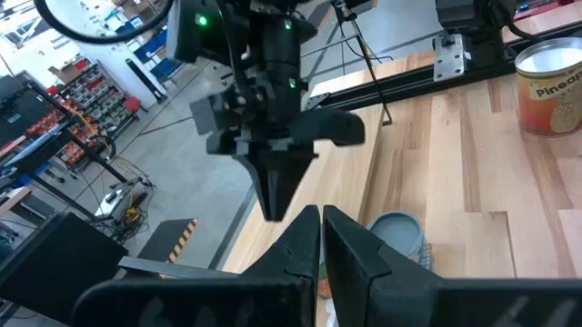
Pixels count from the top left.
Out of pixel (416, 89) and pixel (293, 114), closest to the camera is pixel (293, 114).
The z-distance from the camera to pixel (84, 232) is 207 cm.
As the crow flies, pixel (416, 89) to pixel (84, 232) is 238 cm.
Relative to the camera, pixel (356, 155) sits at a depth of 47 cm.
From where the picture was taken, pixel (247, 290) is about 3 cm away.
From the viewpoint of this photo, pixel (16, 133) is 236 cm away.
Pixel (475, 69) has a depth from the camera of 50 cm.
